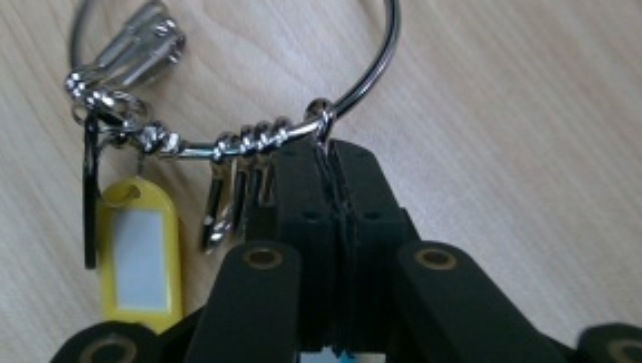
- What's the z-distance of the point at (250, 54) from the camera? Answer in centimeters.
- 14.1 centimeters.
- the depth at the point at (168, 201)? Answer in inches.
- About 4.8 inches from the camera.
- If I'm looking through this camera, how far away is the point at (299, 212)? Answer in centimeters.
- The point at (299, 212) sits about 8.2 centimeters away.
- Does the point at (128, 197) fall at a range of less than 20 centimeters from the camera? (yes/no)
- Yes.
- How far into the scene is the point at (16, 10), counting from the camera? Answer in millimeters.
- About 138 millimeters.
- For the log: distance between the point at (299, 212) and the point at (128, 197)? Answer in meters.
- Around 0.064 meters, point to point.
